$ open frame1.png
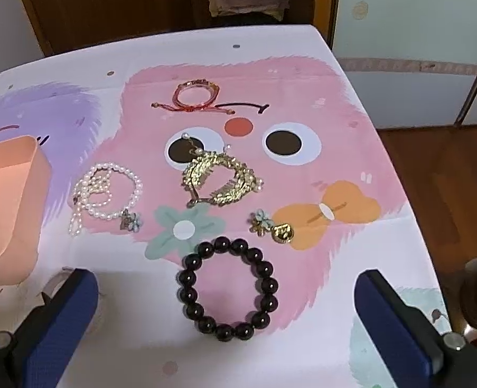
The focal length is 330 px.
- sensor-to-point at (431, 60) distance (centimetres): 98.4
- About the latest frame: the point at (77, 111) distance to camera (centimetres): 41.9
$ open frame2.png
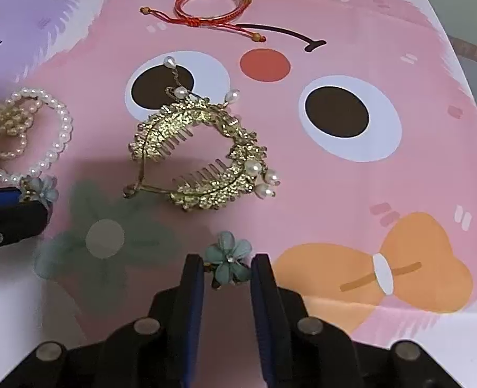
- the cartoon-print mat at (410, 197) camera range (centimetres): 16.3
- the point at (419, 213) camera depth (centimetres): 15.9
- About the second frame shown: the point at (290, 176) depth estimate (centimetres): 16.8
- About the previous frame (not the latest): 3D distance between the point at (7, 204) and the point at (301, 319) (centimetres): 35.3
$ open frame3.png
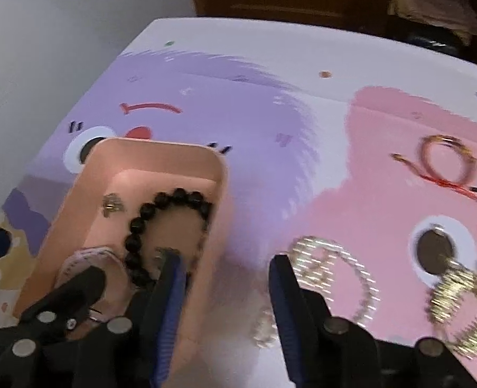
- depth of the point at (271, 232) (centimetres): 25.4
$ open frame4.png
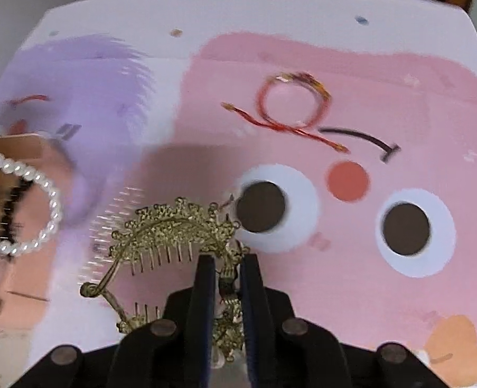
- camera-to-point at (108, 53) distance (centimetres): 34.3
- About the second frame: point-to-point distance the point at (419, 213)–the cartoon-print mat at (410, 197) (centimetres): 1.1
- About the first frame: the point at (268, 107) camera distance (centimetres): 40.3
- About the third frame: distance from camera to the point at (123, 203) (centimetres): 28.2
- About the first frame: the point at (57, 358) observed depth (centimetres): 7.6
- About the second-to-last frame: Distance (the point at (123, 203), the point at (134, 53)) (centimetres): 26.3
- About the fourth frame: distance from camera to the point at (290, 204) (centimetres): 23.7
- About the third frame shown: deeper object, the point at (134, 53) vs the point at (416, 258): point at (134, 53)
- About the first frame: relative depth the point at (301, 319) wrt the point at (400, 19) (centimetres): -59.9
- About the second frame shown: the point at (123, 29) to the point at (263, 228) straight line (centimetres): 19.7
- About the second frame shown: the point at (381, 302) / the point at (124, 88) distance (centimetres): 19.7
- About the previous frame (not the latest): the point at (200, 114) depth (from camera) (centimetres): 33.7
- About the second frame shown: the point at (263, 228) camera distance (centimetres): 15.6
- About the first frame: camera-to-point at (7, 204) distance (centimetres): 32.3
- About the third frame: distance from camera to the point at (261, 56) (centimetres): 38.2
